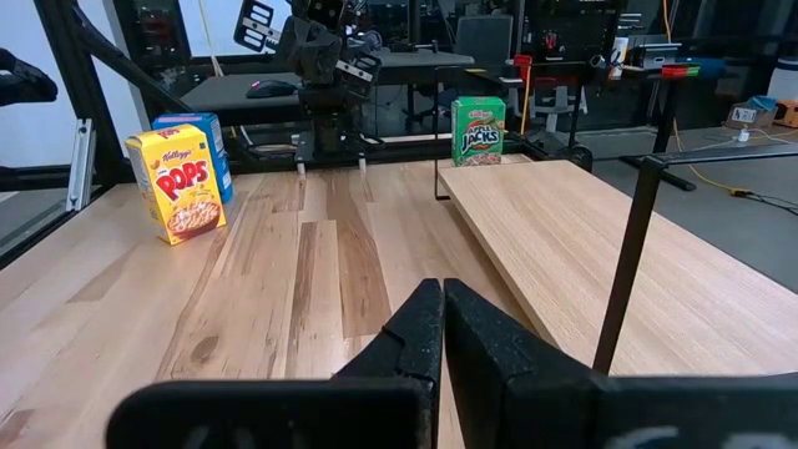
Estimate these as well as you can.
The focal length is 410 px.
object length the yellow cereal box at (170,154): 0.128 m
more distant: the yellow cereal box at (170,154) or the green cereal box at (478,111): the green cereal box
